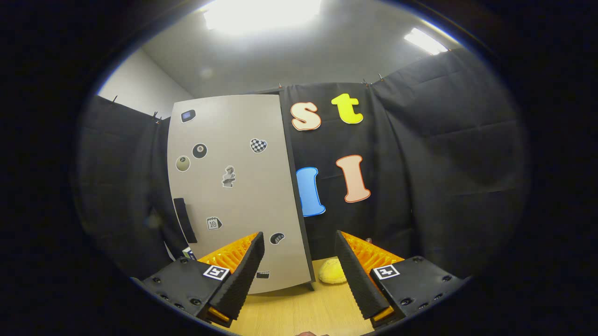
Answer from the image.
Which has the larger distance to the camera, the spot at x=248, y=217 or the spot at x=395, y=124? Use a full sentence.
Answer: Of the two, the spot at x=248, y=217 and the spot at x=395, y=124, the farther is the spot at x=395, y=124.
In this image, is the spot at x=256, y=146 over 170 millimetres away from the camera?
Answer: Yes.
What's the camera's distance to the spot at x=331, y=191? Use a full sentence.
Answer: The depth of the spot at x=331, y=191 is 835 millimetres.
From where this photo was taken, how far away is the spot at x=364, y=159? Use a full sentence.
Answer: From the lens, the spot at x=364, y=159 is about 849 millimetres away.
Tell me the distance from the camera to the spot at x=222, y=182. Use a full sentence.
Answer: The spot at x=222, y=182 has a depth from the camera of 363 millimetres.
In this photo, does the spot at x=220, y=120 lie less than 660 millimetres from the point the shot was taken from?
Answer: Yes.
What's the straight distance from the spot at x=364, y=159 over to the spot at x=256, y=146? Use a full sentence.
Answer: The direct distance between the spot at x=364, y=159 and the spot at x=256, y=146 works out to 659 millimetres.
